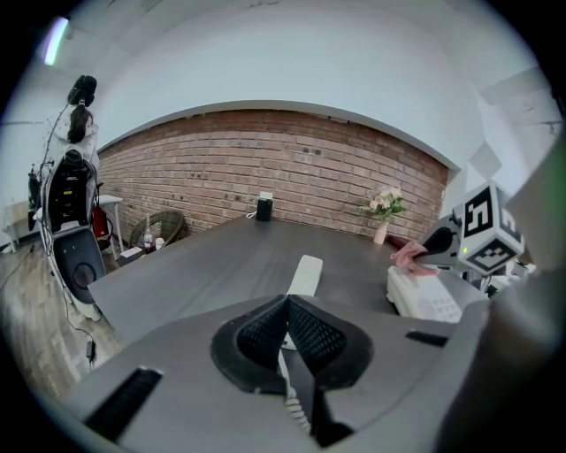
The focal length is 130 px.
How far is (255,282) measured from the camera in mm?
242

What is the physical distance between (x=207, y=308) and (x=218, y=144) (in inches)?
38.57

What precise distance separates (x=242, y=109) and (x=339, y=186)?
78.4 centimetres

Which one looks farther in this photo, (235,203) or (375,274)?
(235,203)

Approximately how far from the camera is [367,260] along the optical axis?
424 mm

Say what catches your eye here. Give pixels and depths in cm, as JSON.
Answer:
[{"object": "handset", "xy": [306, 275], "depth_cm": 24.1}]

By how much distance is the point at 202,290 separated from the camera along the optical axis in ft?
0.626

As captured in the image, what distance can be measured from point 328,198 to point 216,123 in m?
0.936

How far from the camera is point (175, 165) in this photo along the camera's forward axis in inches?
32.99

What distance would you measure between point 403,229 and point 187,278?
115.0cm

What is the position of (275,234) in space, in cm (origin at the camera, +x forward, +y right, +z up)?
(54.5, -4.1, -2.8)

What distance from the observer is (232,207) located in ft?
2.814

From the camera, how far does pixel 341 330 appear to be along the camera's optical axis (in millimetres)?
55

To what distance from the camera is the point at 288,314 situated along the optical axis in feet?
0.321

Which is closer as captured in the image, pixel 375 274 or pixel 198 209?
pixel 375 274

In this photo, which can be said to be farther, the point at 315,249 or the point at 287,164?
the point at 287,164

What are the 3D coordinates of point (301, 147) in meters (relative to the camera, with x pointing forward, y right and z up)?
(0.725, 0.095, 0.480)

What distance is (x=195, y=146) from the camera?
2.588 feet
